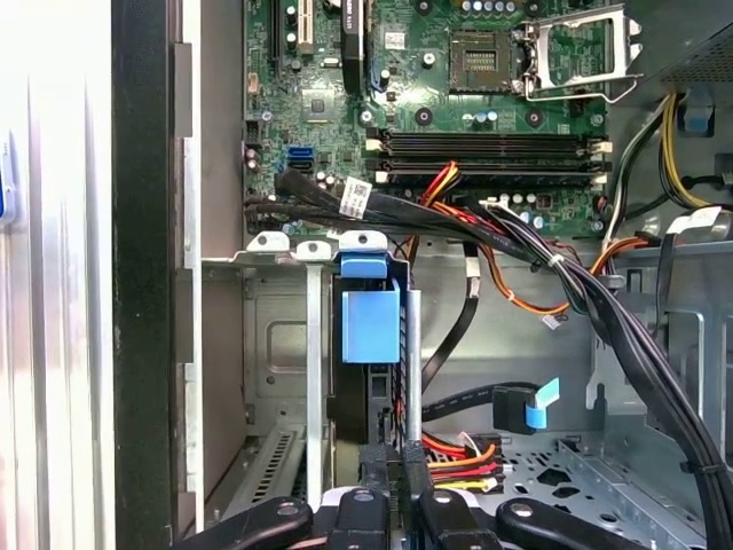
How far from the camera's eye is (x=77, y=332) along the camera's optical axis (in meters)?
0.32

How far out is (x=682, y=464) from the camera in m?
0.20

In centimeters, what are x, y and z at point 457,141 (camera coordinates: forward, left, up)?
(29.7, -6.1, 9.1)

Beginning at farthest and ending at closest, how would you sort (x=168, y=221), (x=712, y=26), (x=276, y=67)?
(x=276, y=67)
(x=712, y=26)
(x=168, y=221)

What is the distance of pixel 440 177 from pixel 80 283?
0.26 meters

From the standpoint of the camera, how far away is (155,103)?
0.478 ft

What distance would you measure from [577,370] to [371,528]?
27.5 centimetres

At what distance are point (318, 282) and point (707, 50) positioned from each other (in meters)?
0.24

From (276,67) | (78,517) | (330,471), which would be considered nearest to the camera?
(330,471)

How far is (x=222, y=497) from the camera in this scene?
223mm

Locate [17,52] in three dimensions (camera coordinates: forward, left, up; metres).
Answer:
(0.312, 0.240, 0.158)

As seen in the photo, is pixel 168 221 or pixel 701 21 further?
pixel 701 21

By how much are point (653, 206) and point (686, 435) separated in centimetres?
17.9

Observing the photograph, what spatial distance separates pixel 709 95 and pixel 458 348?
238 mm

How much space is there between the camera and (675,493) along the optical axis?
0.24 m

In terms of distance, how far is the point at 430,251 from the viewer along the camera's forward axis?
12.42 inches

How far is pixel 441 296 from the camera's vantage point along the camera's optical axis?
1.053ft

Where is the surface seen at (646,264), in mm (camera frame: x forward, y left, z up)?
(259, -162, 9)

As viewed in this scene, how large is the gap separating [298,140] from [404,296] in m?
0.17

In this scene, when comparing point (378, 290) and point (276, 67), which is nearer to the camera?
point (378, 290)

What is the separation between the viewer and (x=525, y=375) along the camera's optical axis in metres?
0.32

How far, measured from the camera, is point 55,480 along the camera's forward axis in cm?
32.0

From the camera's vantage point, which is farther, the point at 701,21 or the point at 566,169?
the point at 566,169
